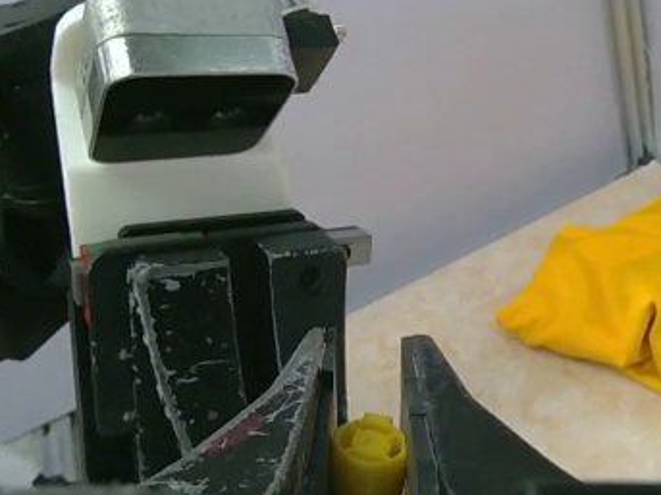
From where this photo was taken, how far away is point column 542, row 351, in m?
0.692

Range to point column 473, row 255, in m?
0.865

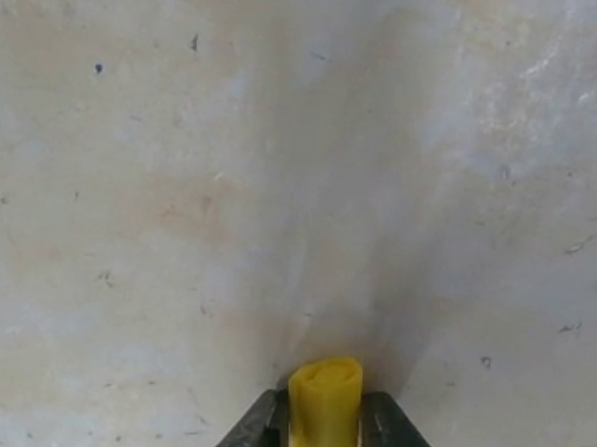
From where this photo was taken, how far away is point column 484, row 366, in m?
0.140

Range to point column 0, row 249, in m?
0.137

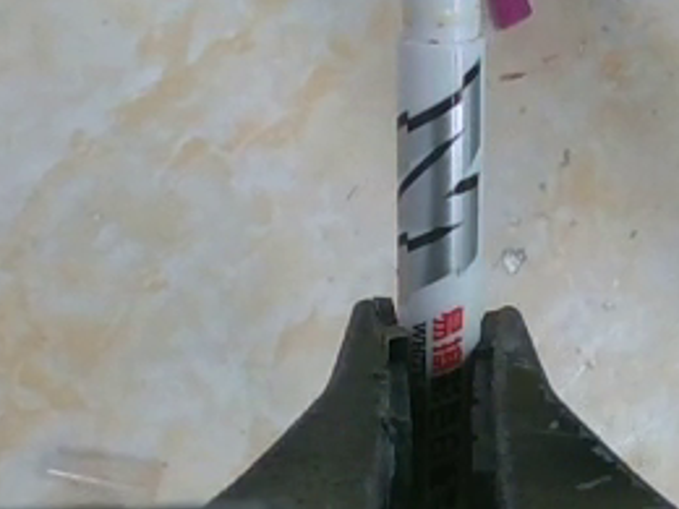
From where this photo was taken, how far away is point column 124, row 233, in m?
0.337

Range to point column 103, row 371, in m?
0.331

